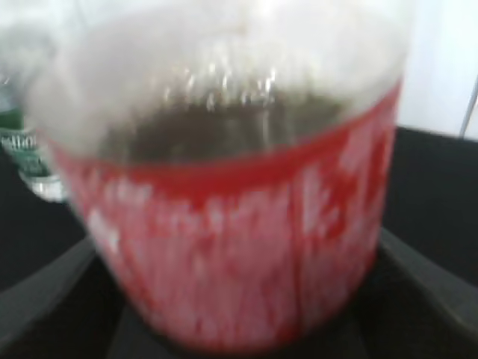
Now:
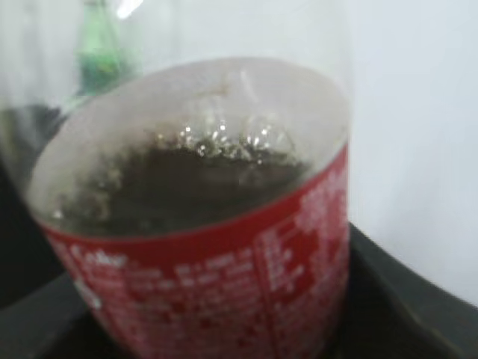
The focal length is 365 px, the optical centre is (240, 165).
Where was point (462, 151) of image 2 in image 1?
out of view
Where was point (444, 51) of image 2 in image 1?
out of view
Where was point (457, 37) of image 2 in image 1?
out of view
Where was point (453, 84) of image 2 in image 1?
out of view
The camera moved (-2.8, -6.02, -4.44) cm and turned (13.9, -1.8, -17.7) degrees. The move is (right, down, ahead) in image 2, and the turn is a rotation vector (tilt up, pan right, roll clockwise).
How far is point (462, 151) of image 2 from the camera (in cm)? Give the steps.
In image 1: out of view, so can't triangulate
Estimated depth ≈ 30.0 cm
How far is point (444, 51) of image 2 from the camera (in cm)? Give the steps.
In image 1: out of view, so can't triangulate
Estimated depth ≈ 29.0 cm
